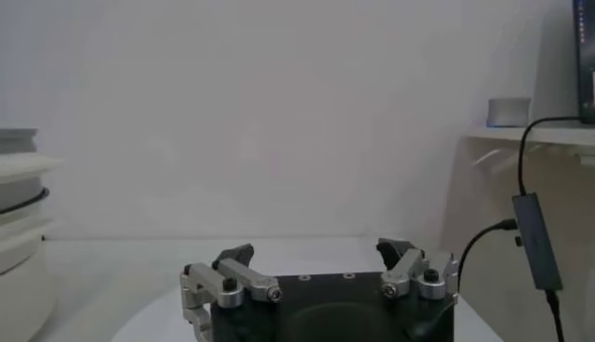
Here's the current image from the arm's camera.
- Which of these two is further from the camera: the point at (20, 256), the point at (62, 206)? Return JSON.
- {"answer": "point at (62, 206)"}
- Give the depth of the point at (498, 152) relative to the camera. (Unit: centimeters) Return JSON.
- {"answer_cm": 54.5}
- depth from camera for the point at (297, 36)
(Unit: centimeters) Return JSON.
- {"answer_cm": 55.5}
- Looking at this photo, what's the depth of the point at (331, 136) (centimeters)? Return JSON.
- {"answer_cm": 59.6}
- Looking at this photo, what's the depth of the point at (519, 59) (centimeters)? Return JSON.
- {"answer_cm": 58.7}
- Judge whether the point at (164, 199) lies more than 100 centimetres away from the camera. Return JSON.
- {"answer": false}
